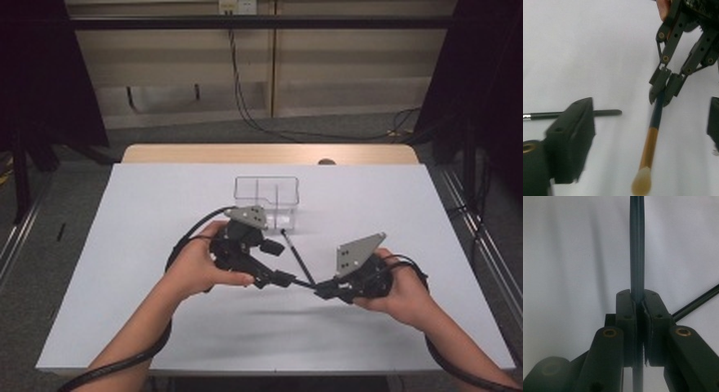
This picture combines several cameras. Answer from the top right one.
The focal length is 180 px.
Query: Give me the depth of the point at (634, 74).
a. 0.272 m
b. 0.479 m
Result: a
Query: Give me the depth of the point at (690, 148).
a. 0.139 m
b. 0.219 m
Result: b
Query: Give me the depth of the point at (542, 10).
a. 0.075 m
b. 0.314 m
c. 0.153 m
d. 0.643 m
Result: b
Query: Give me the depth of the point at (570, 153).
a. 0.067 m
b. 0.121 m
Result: a
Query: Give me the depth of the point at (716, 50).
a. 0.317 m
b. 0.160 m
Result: b
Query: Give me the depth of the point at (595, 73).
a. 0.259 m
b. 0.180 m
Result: a
